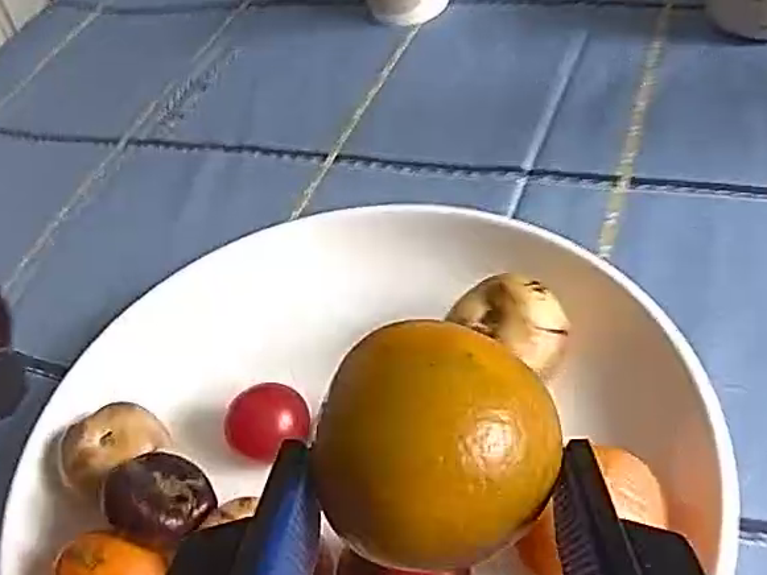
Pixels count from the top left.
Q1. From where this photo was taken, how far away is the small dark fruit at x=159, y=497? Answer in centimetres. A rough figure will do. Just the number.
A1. 25

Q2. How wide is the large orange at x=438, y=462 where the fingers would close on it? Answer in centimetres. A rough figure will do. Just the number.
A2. 4

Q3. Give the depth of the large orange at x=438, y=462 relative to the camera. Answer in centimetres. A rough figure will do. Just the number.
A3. 11

